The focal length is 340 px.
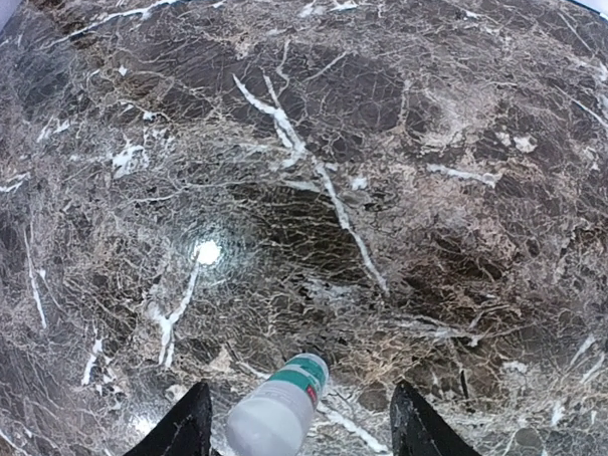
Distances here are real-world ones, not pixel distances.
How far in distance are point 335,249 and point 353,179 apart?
0.133ft

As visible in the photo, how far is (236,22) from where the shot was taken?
22.8cm

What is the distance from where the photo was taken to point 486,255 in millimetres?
170

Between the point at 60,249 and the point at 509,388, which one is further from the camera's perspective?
the point at 60,249

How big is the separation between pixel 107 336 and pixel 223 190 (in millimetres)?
123

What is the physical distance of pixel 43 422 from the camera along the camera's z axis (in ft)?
0.605

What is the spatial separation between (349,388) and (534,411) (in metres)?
0.110

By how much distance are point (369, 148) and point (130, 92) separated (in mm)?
185

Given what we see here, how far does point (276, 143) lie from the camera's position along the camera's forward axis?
0.200 meters

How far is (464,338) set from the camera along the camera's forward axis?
16.3 cm

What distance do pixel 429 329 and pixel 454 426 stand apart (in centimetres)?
5.8

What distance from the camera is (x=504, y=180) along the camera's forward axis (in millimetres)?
176

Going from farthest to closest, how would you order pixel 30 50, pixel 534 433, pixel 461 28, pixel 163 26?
pixel 30 50 → pixel 163 26 → pixel 461 28 → pixel 534 433

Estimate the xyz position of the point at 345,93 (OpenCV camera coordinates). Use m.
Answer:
(0.026, -0.083, 0.201)

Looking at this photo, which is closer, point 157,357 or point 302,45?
point 157,357

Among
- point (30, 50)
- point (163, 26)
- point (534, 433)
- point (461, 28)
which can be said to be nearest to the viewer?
point (534, 433)

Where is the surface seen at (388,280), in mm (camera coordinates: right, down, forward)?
(44, 28, 175)

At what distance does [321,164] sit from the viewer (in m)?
0.193

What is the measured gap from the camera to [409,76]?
198 millimetres

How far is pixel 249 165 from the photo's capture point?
20.0cm

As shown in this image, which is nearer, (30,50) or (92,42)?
(92,42)

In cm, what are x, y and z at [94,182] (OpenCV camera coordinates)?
(-15.1, -3.3, 21.6)

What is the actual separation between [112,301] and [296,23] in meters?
0.230
